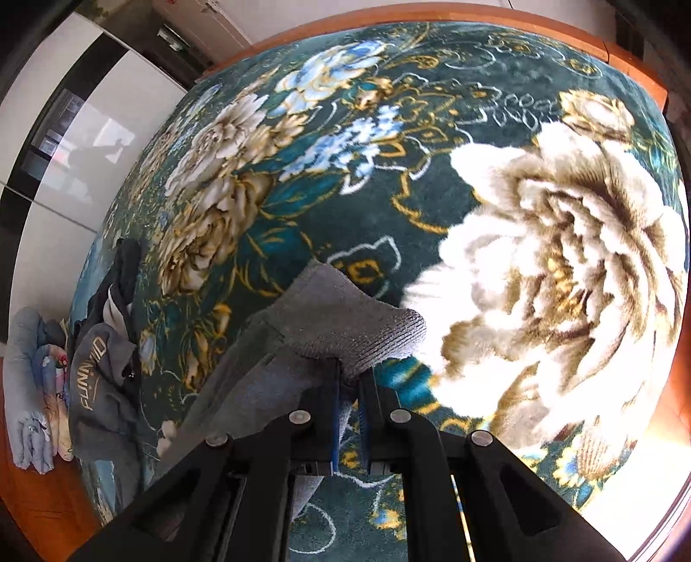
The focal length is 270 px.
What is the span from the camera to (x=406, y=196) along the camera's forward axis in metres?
0.173

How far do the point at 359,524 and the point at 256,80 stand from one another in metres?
0.704

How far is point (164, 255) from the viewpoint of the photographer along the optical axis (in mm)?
331

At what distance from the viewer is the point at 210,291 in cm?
24.9

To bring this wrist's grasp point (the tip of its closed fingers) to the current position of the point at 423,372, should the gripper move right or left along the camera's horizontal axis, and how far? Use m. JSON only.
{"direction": "right", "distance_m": 0.044}

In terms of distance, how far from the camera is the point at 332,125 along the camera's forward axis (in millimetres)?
238

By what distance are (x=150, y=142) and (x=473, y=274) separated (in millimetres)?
1406

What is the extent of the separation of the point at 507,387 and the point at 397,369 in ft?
0.215

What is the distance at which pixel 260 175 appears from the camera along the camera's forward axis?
267mm

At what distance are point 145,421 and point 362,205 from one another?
0.399m

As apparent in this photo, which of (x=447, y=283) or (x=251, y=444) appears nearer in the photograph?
(x=251, y=444)

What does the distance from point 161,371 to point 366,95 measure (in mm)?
404

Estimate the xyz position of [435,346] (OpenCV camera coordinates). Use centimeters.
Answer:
(5.1, 2.8, 14.3)

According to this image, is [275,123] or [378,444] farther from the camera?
[275,123]

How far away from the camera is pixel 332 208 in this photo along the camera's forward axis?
0.202 meters

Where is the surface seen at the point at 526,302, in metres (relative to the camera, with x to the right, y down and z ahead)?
(0.103, 0.003, 0.125)

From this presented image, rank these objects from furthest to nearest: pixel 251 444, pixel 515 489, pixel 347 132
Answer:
pixel 347 132, pixel 251 444, pixel 515 489

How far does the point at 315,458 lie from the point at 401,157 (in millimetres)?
202

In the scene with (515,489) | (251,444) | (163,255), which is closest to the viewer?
(515,489)

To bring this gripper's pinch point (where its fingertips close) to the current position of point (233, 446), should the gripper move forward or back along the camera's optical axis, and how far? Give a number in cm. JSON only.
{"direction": "back", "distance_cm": 6.5}

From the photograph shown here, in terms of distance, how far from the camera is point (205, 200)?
1.034 feet

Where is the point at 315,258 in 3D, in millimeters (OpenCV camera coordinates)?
(-22, -29, 196)

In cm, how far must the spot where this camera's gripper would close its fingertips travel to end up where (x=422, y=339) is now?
4.6

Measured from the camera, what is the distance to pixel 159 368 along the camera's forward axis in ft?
0.889

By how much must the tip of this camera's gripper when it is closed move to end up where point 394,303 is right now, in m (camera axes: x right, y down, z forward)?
(0.029, -0.033, 0.030)

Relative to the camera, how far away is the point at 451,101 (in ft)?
0.572

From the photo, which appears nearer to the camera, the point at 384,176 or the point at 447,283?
the point at 447,283
